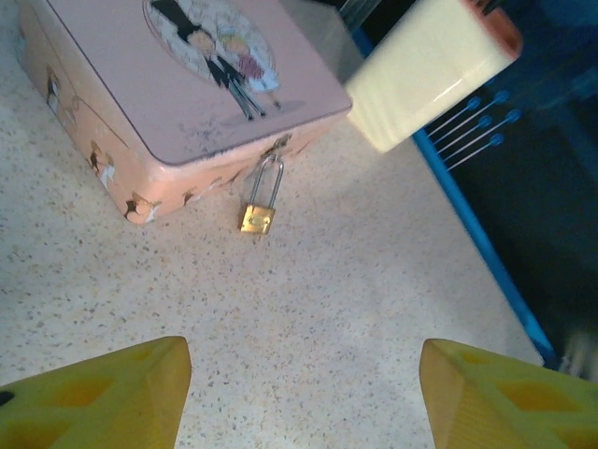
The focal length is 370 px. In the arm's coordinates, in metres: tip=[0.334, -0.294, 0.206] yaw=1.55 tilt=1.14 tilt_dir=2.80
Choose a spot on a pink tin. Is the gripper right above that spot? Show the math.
Pink tin: at (187, 94)
Going straight down, the gripper lands at: (127, 412)
Error right in the picture ≈ -0.029 m, after correcting for the viewing angle (in raw pixels, the point is right of the landing spot)
Error up in the picture ≈ 0.195 m
Picture right, in the arm's axes = (cos(yaw), sin(yaw)) = (cos(1.55), sin(1.55)) = (0.021, 1.000)
Picture up, in the arm's axes = (-sin(yaw), cos(yaw)) = (-1.000, 0.021)
Move = error right × picture right + error up × picture up = -0.029 × (0.021, 1.000) + 0.195 × (-1.000, 0.021) = (-0.196, -0.025) m
Goal = tip + move = (0.334, -0.294) + (-0.196, -0.025) = (0.138, -0.319) m
Length of the move = √((-0.196)² + (-0.025)²) = 0.198 m
Lined up (within 0.02 m)? 0.198 ≥ 0.02, so no
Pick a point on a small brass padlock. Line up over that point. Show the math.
Small brass padlock: at (258, 220)
Going straight down, the gripper lands at: (127, 412)
Error right in the picture ≈ 0.070 m
Error up in the picture ≈ 0.160 m
Picture right, in the arm's axes = (cos(yaw), sin(yaw)) = (cos(1.55), sin(1.55)) = (0.021, 1.000)
Picture up, in the arm's axes = (-sin(yaw), cos(yaw)) = (-1.000, 0.021)
Move = error right × picture right + error up × picture up = 0.070 × (0.021, 1.000) + 0.160 × (-1.000, 0.021) = (-0.159, 0.073) m
Goal = tip + move = (0.334, -0.294) + (-0.159, 0.073) = (0.175, -0.221) m
Length of the move = √((-0.159)² + 0.073²) = 0.175 m
Lined up already (within 0.02 m)? 0.175 ≥ 0.02, so no
